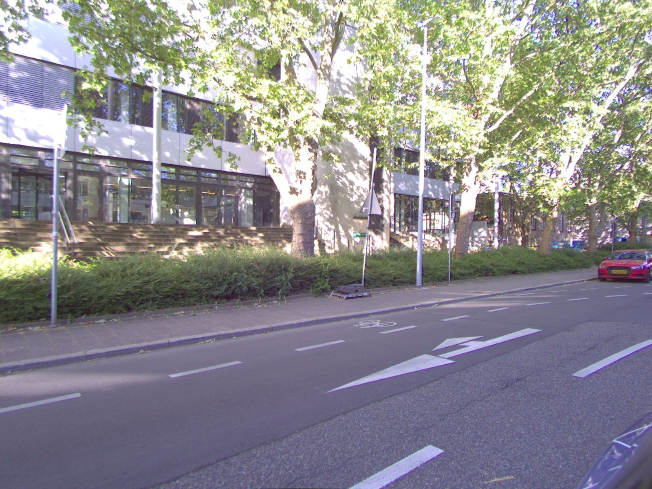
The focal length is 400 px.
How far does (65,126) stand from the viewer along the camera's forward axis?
6151mm

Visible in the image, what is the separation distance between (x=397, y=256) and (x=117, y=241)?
1033 centimetres

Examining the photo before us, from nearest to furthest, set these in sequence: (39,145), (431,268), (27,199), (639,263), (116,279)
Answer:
(116,279) < (431,268) < (39,145) < (639,263) < (27,199)

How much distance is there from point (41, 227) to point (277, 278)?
9.23 m

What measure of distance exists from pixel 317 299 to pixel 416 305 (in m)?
2.53

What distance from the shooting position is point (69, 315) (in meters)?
7.03

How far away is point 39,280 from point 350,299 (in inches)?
269

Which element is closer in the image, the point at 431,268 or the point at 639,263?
the point at 431,268

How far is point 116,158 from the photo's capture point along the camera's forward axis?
1937cm

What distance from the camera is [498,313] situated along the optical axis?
30.6 ft

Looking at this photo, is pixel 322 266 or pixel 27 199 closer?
pixel 322 266

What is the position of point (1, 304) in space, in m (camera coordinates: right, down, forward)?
(-5.38, 0.96, 6.41)

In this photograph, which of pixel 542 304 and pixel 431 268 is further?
pixel 431 268

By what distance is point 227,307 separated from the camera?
8.83 metres

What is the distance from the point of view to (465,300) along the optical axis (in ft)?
37.7

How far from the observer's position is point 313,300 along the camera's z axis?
10.0 metres

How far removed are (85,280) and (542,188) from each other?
21.0 meters

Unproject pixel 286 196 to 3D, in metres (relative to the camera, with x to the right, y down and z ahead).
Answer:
(-1.16, -1.35, 11.61)

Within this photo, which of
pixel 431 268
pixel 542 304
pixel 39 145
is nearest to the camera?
pixel 542 304

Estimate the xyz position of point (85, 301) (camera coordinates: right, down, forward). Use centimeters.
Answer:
(-446, 102, 725)

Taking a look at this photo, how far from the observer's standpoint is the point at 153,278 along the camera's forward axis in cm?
835

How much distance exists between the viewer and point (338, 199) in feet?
73.9

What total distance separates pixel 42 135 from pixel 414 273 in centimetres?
1676
